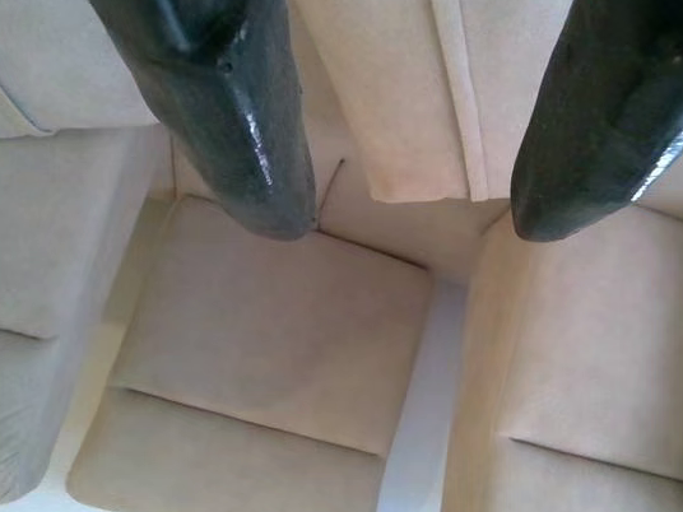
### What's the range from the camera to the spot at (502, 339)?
73.4 centimetres

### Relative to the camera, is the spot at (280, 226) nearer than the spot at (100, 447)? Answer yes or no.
yes

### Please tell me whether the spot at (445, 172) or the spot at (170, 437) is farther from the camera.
the spot at (170, 437)

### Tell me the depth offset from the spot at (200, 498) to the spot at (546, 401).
-18.9 centimetres

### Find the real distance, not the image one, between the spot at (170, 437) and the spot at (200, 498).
12.1 centimetres

